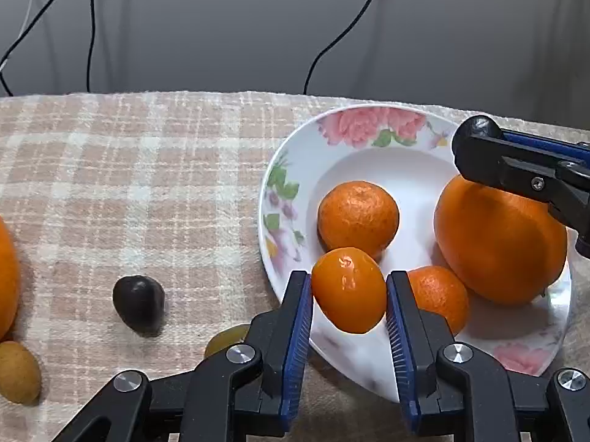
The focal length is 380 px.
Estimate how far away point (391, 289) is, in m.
0.111
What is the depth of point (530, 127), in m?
0.353
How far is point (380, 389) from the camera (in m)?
0.124
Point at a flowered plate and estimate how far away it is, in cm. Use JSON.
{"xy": [288, 171], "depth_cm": 18.2}
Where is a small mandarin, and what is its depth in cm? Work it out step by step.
Position in the image: (348, 290)
Endpoints: (331, 250), (370, 329)
Apparent size = √((370 − 331)² + (329 − 250)²) = 88 px
Real size ≈ 2.8 cm
Distance = focal length × real size / apparent size = 380 × 2.8 / 88 = 12.1 cm
